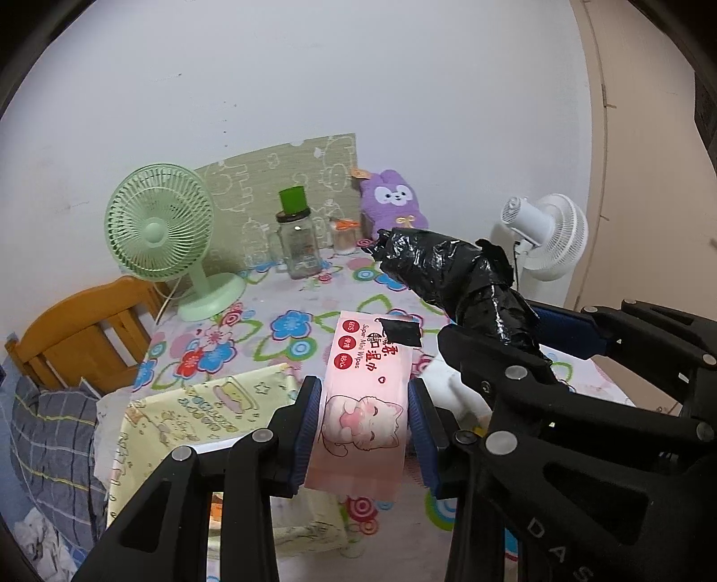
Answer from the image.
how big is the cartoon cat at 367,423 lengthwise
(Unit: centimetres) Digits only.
3.2

